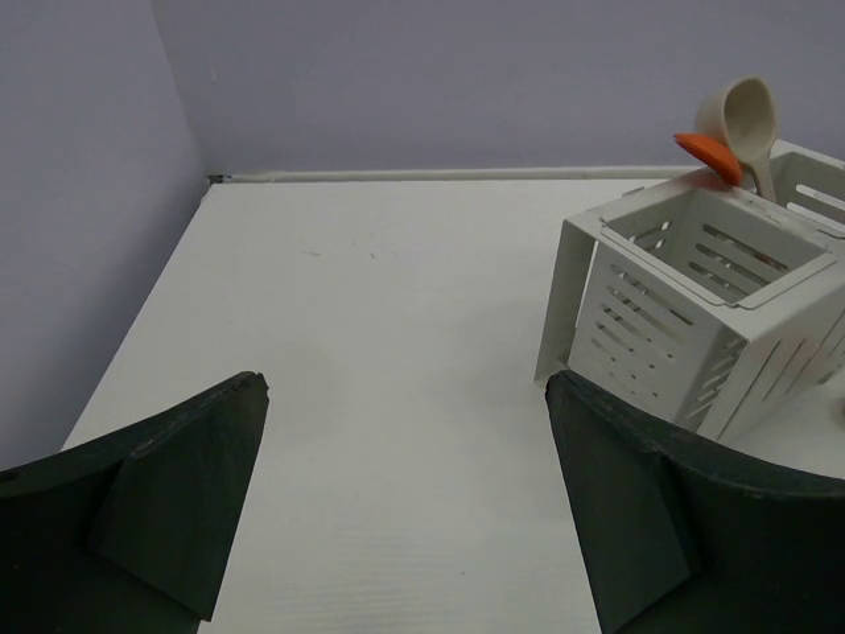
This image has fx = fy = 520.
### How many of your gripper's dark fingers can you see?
I can see two dark gripper fingers.

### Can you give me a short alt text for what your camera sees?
A white slotted holder with kitchen utensils in it stands on a white surface beside a pale wall.

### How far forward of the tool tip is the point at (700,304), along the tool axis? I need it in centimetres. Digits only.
6.1

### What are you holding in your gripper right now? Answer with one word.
Nothing

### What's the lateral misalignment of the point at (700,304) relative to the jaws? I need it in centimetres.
12.2 to the right

